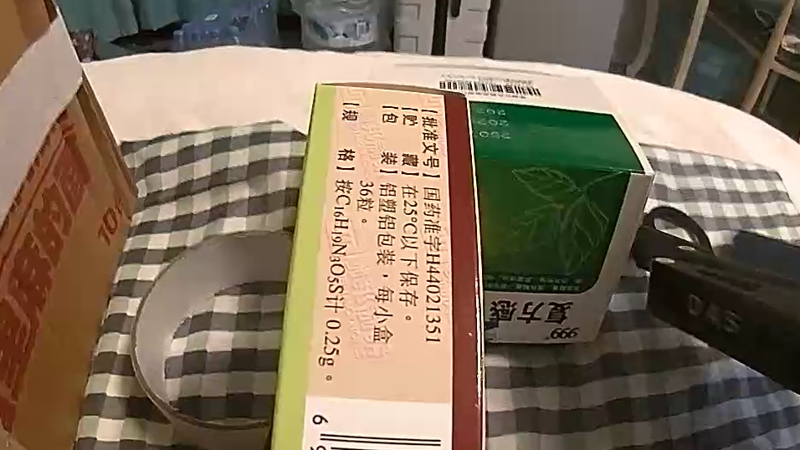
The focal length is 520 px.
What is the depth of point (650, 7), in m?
1.390
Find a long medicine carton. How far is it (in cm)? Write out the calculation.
Pixel: (382, 356)
Opposite edges: (276, 386), (484, 397)
Span in the image = sqrt((484 - 276)^2 + (397 - 386)^2) = 208 px
Actual span: about 3.3 cm
Distance = focal length * actual span / span in the image = 520 * 3.3 / 208 = 8.2 cm
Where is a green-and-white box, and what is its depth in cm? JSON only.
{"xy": [557, 214], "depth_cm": 14.2}
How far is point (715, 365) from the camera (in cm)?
17.6
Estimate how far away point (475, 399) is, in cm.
8.0
